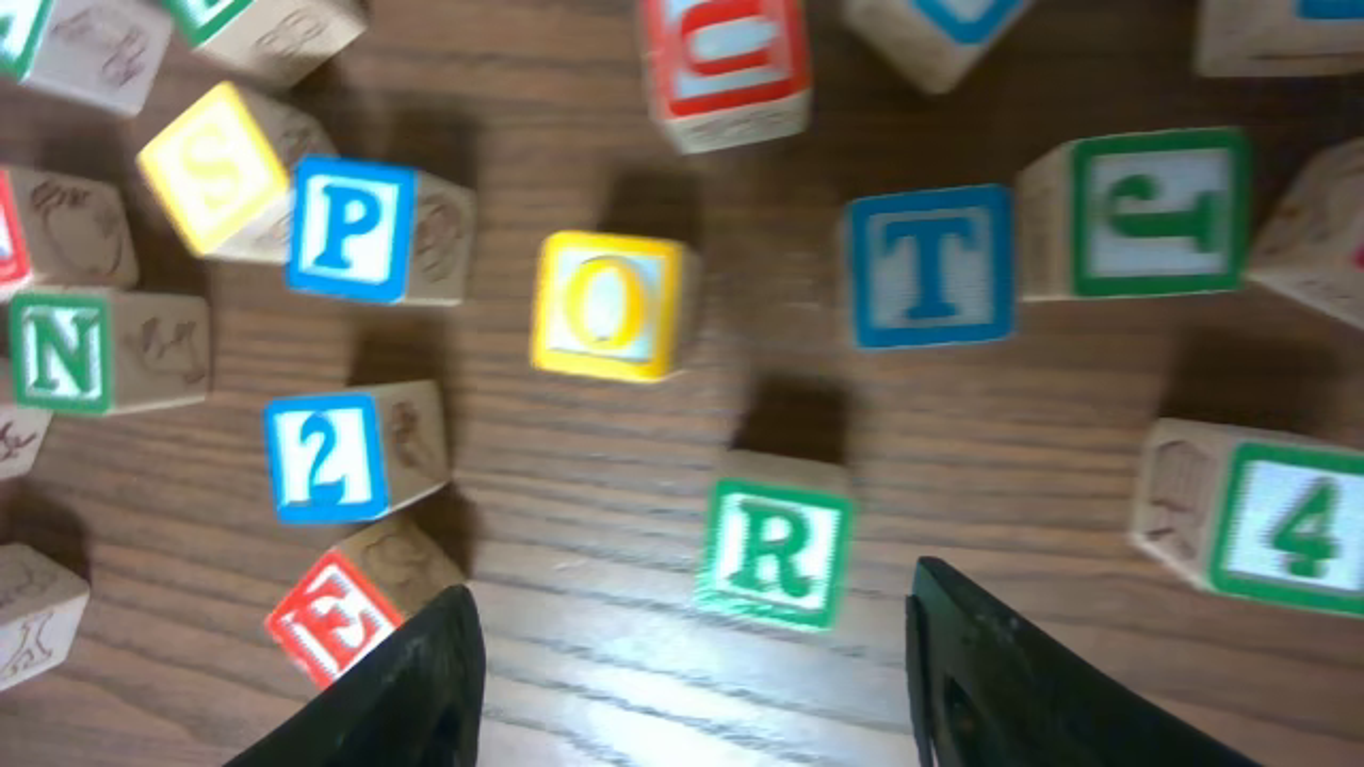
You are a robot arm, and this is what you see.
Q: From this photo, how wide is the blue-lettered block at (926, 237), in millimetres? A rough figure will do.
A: 31
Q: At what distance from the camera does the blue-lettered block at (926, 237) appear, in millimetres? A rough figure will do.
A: 135
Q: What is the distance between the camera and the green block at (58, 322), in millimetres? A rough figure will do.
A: 171
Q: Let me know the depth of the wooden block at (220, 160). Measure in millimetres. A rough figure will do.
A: 159
